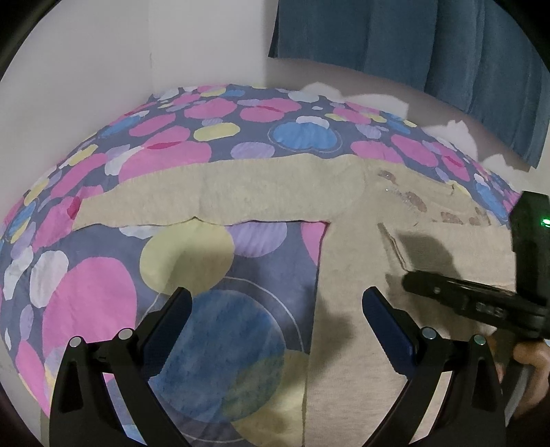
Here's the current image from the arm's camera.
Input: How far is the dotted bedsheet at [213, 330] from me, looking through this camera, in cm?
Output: 15 cm
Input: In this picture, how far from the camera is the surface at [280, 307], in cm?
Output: 17 cm
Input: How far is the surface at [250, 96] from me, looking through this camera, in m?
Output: 0.59 m
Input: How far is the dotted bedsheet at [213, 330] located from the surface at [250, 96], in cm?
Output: 67 cm
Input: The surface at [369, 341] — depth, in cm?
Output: 14 cm
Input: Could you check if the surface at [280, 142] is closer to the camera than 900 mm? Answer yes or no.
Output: yes
